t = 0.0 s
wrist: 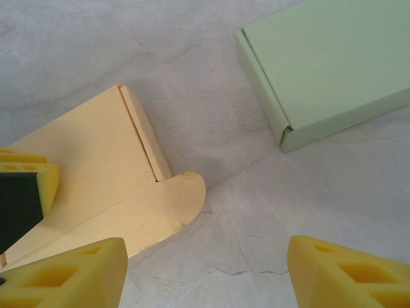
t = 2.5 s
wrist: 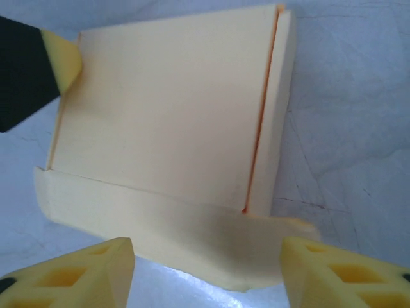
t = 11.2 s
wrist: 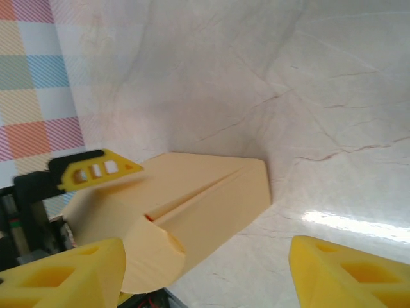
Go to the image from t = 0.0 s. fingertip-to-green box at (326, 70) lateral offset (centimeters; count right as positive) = +9
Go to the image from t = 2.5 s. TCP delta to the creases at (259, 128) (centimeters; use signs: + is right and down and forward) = +2, -3, +4
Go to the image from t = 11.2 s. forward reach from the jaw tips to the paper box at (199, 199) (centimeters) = 6
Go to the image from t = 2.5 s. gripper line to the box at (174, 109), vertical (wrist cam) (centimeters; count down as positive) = -3
